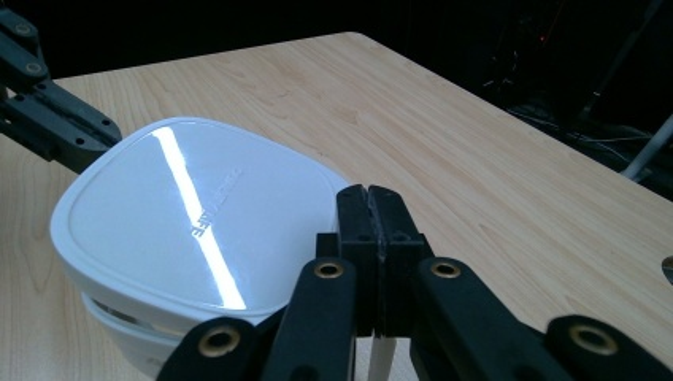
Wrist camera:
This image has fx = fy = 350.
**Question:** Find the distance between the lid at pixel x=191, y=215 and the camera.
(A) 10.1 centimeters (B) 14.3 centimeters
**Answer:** A

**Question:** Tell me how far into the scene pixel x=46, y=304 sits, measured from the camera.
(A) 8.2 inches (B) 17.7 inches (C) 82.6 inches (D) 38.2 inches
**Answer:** A

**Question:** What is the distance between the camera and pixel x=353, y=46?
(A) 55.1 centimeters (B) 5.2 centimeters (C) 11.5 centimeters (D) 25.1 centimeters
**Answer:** A

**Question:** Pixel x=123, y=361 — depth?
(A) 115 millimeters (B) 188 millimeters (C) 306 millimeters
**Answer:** B

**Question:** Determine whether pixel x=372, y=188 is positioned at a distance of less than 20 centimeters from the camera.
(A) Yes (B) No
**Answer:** A

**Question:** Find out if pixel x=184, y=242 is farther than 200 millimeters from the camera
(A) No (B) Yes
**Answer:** A

